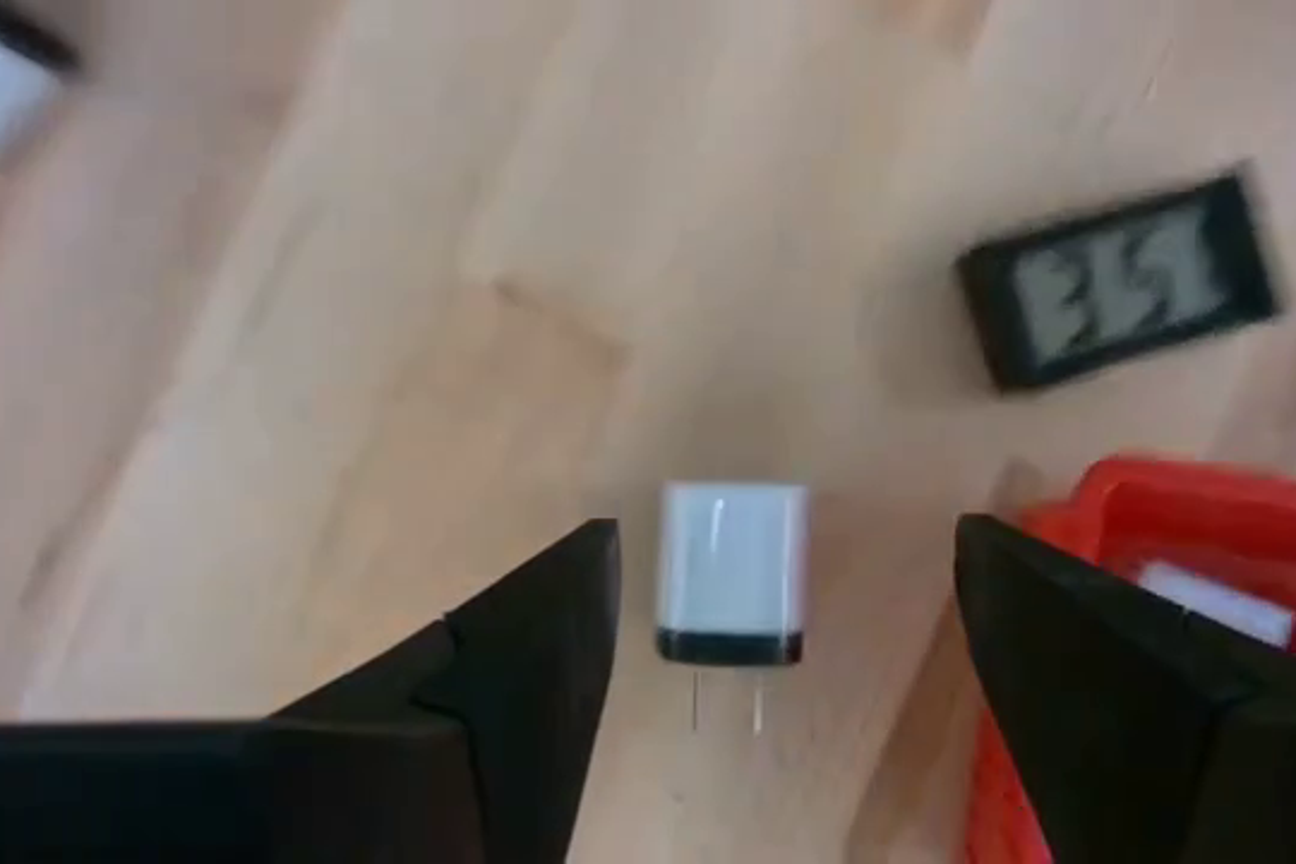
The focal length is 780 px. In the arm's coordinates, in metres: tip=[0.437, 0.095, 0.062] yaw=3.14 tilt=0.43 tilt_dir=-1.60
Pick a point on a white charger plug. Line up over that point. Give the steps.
White charger plug: at (730, 572)
Going straight down, the gripper lands at: (783, 535)
Error right in the image: about -0.010 m
Error up in the image: about -0.006 m
Image right, in the arm's axes = (cos(yaw), sin(yaw)) = (cos(3.14), sin(3.14)) = (-1.000, 0.002)
Image up, in the arm's axes = (-sin(yaw), cos(yaw)) = (-0.002, -1.000)
Move = error right * image right + error up * image up = -0.010 * (-1.000, 0.002) + (-0.006) * (-0.002, -1.000) = (0.010, 0.006) m
Target = tip + move = (0.437, 0.095) + (0.010, 0.006) = (0.447, 0.101) m
Distance to move = sqrt(0.010^2 + 0.006^2) = 0.012 m
Lined up to begin with (within 0.02 m)? 0.012 < 0.02, so yes
